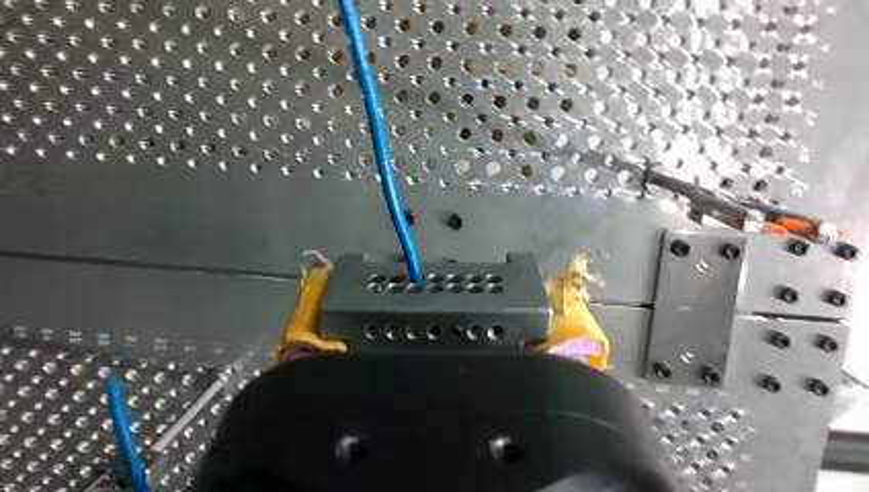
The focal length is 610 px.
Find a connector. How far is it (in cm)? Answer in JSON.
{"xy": [429, 320], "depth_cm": 11.6}
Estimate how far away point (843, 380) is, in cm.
41.6
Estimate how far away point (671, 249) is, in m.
0.381
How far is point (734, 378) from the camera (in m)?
0.401
